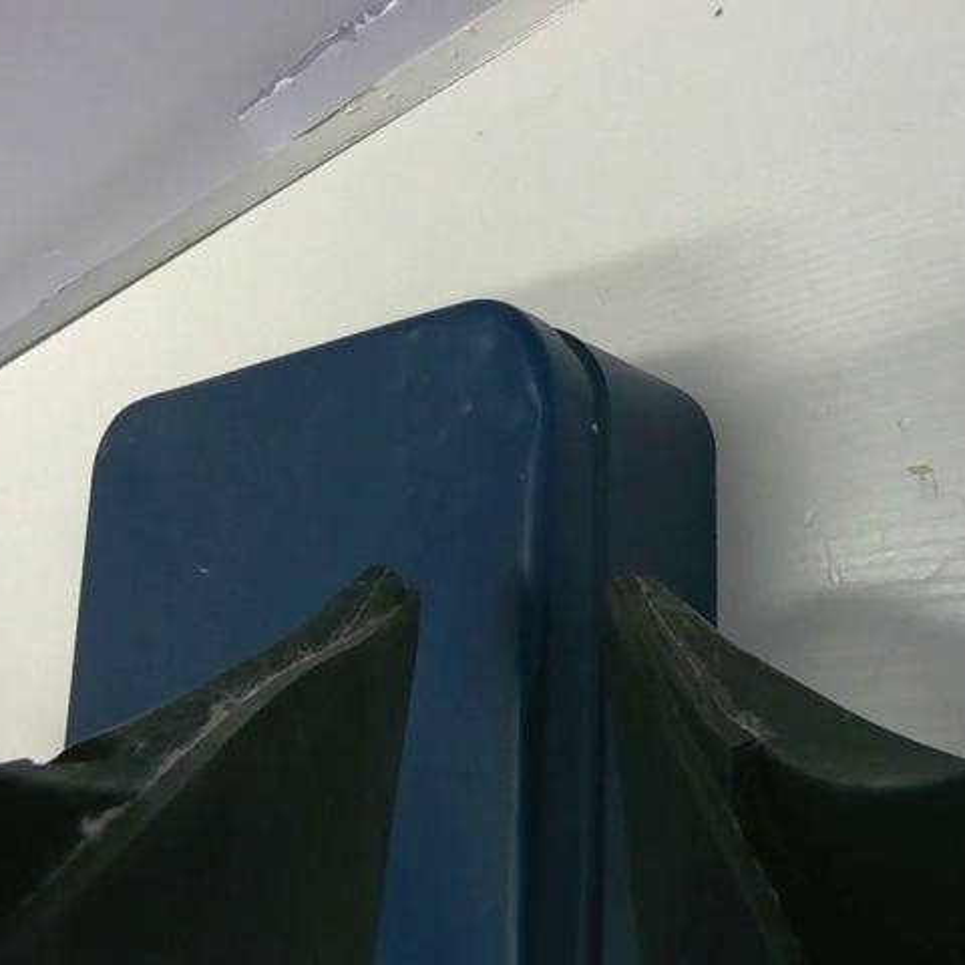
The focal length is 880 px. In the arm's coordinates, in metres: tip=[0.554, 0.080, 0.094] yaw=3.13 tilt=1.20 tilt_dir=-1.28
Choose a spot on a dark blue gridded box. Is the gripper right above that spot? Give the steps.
Dark blue gridded box: at (457, 451)
Where the gripper would land: (547, 593)
Error right in the image: about -0.021 m
Error up in the image: about 0.031 m
Image right, in the arm's axes = (cos(yaw), sin(yaw)) = (cos(3.13), sin(3.13)) = (-1.000, 0.012)
Image up, in the arm's axes = (-sin(yaw), cos(yaw)) = (-0.012, -1.000)
Move = error right * image right + error up * image up = -0.021 * (-1.000, 0.012) + 0.031 * (-0.012, -1.000) = (0.021, -0.031) m
New position = tip + move = (0.554, 0.080) + (0.021, -0.031) = (0.575, 0.049) m
Length of the move = sqrt(0.021^2 + (-0.031)^2) = 0.037 m
Lined up (within 0.02 m)? 0.037 >= 0.02, so no
